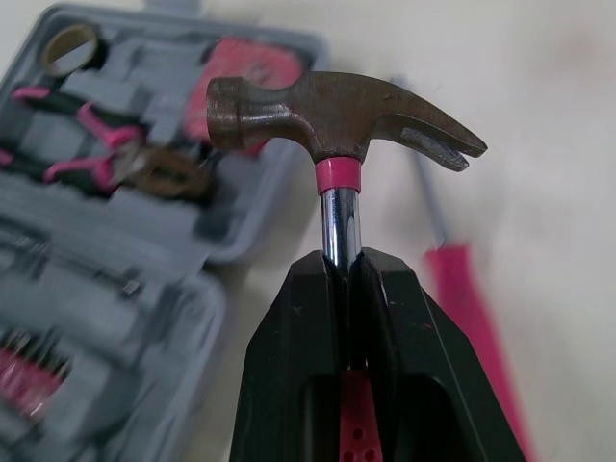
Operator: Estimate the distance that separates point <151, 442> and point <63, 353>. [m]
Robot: About 0.062 meters.
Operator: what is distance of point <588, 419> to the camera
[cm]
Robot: I'd estimate 12.3 centimeters.
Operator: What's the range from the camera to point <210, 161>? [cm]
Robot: Looks like 18.1 centimeters.
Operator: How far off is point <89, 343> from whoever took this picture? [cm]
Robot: Estimated at 17.1 centimeters.
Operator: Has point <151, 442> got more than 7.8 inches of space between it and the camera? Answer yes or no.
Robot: No.
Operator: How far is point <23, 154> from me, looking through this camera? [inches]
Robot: Depth: 8.5 inches.
